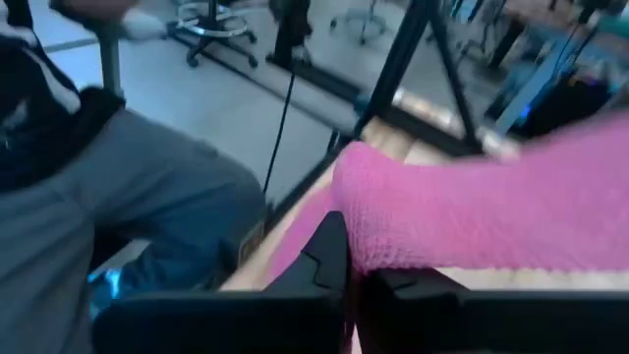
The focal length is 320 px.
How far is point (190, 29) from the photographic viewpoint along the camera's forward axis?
2084 millimetres

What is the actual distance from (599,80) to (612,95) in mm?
144

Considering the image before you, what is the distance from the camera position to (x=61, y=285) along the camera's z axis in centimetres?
38.0

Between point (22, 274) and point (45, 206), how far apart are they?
0.288ft

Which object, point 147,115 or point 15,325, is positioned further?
point 147,115

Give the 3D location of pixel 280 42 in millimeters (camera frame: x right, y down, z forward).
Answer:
(-72, -288, 690)

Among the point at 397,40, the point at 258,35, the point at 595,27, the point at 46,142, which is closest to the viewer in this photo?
the point at 46,142

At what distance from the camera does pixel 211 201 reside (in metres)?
0.552

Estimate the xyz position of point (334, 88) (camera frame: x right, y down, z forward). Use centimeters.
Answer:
(4.6, -19.0, 69.2)

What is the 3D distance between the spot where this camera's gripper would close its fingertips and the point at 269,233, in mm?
305

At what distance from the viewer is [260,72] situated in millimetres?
2154

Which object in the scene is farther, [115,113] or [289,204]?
[115,113]

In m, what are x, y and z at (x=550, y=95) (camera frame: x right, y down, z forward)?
(1.627, -0.544, 2.158)

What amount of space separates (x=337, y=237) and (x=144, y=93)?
6.372 feet

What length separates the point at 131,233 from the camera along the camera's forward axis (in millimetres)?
531

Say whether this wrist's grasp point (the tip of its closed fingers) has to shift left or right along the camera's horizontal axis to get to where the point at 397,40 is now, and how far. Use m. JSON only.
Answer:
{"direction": "right", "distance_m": 0.141}

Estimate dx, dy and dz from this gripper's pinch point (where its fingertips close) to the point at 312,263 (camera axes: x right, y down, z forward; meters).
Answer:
(-0.011, 0.000, -0.041)

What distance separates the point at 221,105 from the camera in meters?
1.804

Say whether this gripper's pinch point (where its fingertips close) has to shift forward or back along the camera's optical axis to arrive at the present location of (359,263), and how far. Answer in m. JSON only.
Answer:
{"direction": "back", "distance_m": 0.030}

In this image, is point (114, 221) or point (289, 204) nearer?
point (289, 204)

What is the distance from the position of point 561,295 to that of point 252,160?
155.7 cm

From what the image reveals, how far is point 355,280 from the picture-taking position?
8.3cm

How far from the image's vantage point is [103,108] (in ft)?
1.719

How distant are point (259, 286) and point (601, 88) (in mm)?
2615

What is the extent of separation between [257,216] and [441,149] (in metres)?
0.434

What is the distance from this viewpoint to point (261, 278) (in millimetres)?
356

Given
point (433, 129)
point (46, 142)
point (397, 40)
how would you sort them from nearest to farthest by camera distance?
point (46, 142)
point (397, 40)
point (433, 129)
